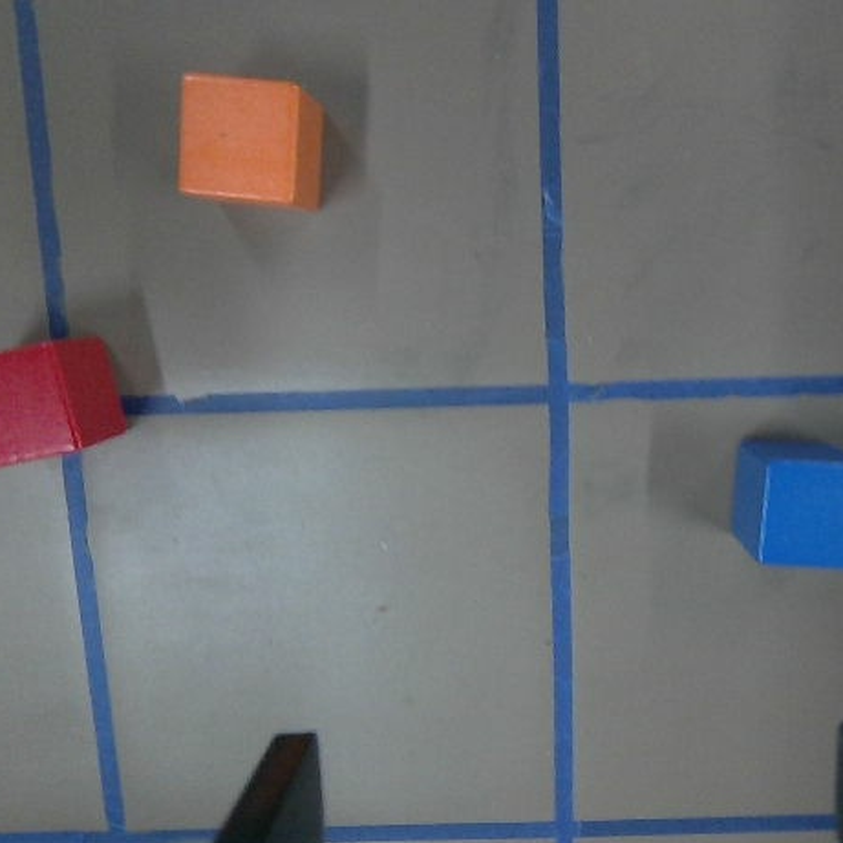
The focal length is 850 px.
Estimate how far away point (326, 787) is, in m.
0.461
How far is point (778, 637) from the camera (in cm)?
44.8
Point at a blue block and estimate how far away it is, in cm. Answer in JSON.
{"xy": [805, 494], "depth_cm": 38.3}
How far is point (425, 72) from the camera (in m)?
0.396
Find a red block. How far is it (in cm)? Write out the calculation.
Location: (41, 401)
Edges: (28, 347), (51, 457)
Span in pixels = √((51 − 28)² + (457 − 347)²) = 112 px
Physical span ≈ 4.9 cm
Distance = focal length × physical span / span in pixels = 850 × 4.9 / 112 = 37.2 cm
